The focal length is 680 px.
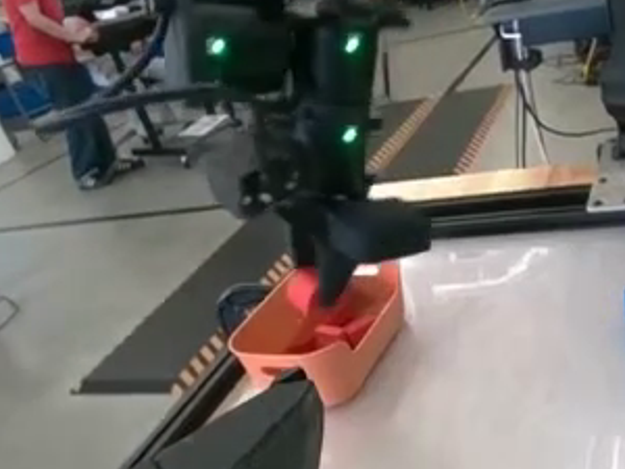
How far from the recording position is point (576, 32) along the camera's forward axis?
38.40 inches

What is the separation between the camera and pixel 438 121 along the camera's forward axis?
3.685m

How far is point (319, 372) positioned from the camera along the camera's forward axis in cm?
50.1

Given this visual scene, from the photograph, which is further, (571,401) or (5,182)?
(5,182)

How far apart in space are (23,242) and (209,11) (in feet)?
13.201

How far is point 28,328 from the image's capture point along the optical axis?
308.4 cm

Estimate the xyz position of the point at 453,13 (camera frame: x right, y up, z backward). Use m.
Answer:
(1.130, 1.749, -5.365)

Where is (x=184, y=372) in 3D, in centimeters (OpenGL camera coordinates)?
(-41.2, -46.1, -232.6)

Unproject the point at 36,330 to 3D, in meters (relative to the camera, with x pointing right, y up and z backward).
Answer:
(-1.125, -0.408, -3.033)

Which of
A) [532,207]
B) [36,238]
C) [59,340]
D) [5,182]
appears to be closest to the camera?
[532,207]

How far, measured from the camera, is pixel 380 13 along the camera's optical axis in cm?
42.2

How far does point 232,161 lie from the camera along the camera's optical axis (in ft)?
1.386

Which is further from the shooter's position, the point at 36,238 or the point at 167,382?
the point at 36,238

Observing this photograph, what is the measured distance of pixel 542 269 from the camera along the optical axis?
595mm

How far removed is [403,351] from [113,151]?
169.69 inches

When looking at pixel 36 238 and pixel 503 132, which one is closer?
pixel 503 132

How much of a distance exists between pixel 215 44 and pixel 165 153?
4.426m

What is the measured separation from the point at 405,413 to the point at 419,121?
341.6 centimetres

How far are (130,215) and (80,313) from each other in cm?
107.9

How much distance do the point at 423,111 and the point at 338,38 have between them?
3.551 metres

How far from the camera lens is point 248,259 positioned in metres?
2.967

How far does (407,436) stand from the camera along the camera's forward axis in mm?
462

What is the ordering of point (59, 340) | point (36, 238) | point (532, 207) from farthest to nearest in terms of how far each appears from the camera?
point (36, 238) → point (59, 340) → point (532, 207)
